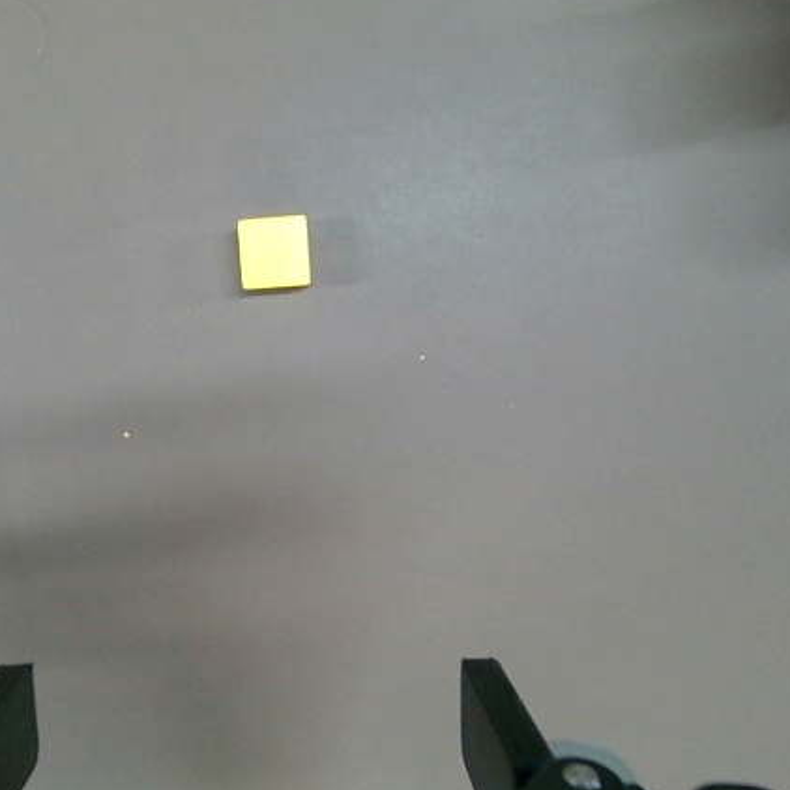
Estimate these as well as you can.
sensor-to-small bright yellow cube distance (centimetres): 52
